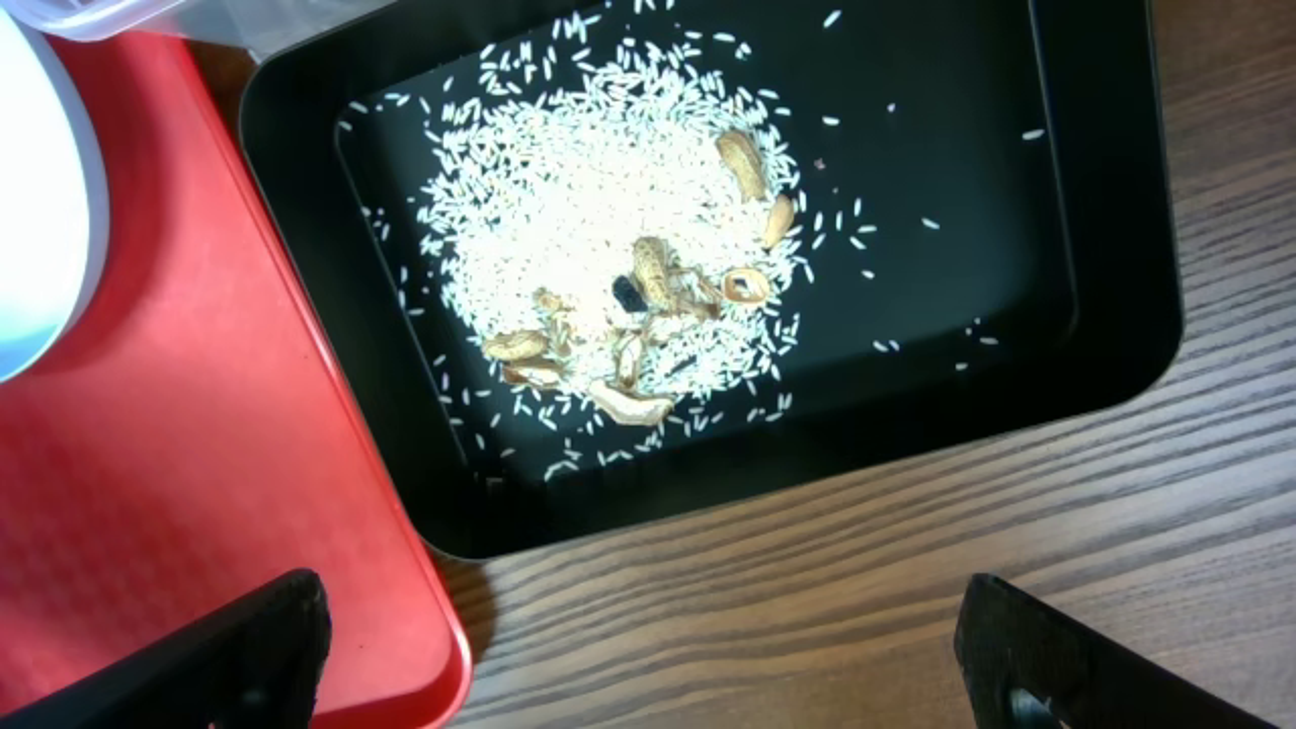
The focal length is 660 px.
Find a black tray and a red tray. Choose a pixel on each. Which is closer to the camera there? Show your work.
Black tray: pixel (1041, 272), depth: about 23.6 cm
Red tray: pixel (195, 482), depth: about 29.6 cm
Compare the depths: 23.6 < 29.6
Closer: black tray
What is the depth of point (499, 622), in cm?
30.3
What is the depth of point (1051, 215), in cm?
23.0
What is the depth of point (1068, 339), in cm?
24.1
